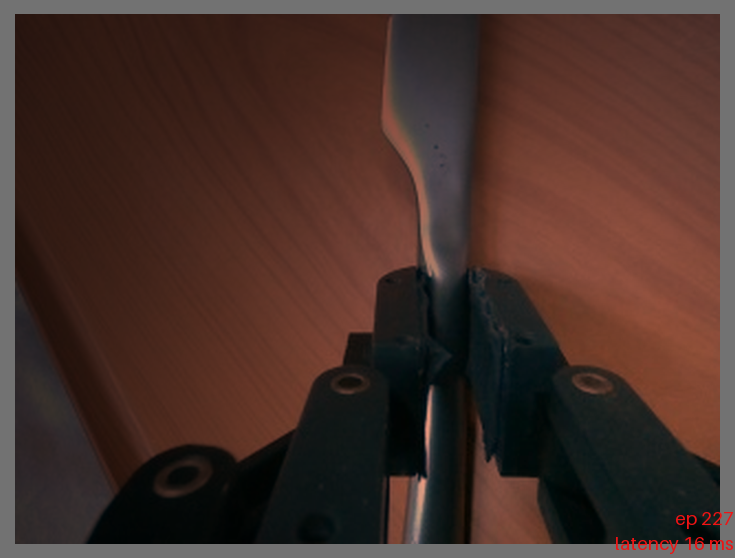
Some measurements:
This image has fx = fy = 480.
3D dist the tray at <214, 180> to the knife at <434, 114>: 9 cm
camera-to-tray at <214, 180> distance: 16 cm
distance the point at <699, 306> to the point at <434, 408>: 5 cm
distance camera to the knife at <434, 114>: 10 cm
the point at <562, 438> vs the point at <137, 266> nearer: The point at <562, 438>
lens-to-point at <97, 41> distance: 21 cm
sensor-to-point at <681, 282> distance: 9 cm
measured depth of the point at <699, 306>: 9 cm
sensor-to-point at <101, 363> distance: 19 cm
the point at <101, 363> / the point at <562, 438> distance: 18 cm
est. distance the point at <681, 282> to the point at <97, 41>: 24 cm
